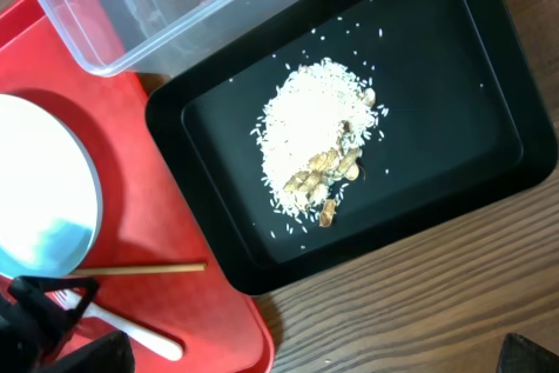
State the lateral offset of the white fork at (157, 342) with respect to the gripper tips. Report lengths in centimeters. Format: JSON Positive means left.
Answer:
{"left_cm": 16.3}
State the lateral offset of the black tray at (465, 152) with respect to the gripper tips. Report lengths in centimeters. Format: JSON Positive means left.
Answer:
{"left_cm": -11.7}
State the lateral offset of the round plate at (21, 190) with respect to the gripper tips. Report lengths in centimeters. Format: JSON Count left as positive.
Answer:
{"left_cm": 30.0}
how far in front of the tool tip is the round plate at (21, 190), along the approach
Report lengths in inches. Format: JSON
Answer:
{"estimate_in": 11.2}
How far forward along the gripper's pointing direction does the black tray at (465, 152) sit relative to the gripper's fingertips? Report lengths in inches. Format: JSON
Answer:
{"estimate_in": 8.7}
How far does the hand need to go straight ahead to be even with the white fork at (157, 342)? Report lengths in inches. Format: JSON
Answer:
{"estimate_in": 8.9}
